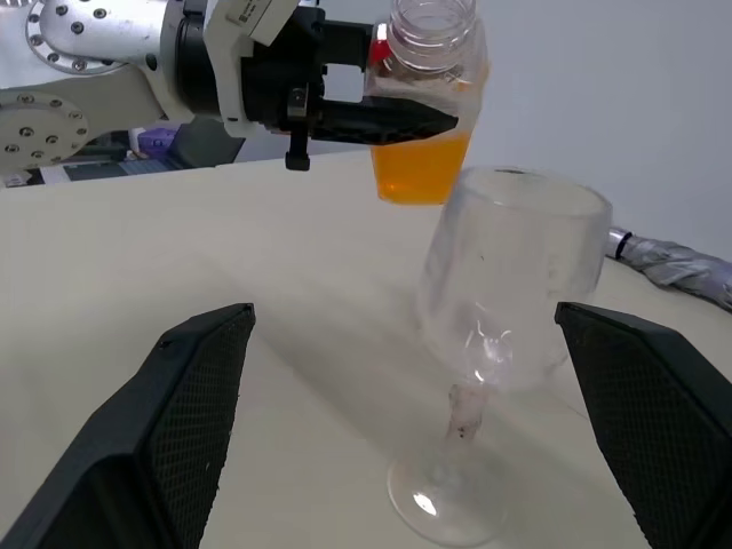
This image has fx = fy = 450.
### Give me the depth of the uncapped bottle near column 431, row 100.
approximately 21.6 centimeters

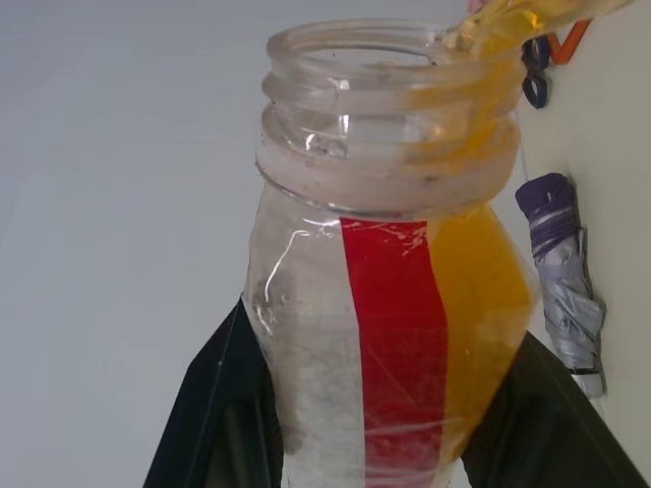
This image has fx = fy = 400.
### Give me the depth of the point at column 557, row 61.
approximately 44.1 centimeters

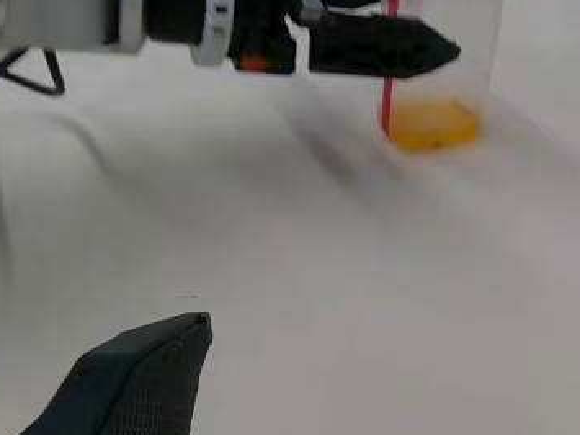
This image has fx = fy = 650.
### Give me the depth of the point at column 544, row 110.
approximately 37.3 centimeters

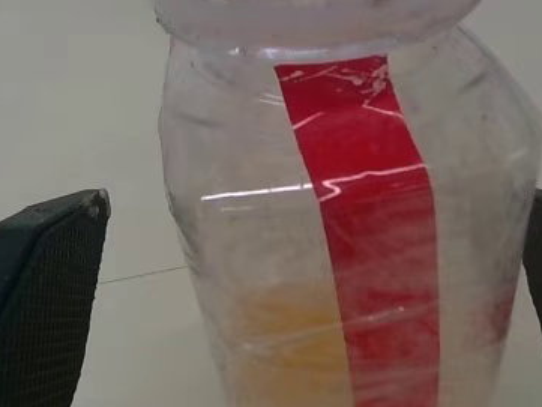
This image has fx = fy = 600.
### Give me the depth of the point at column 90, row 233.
approximately 9.3 centimeters

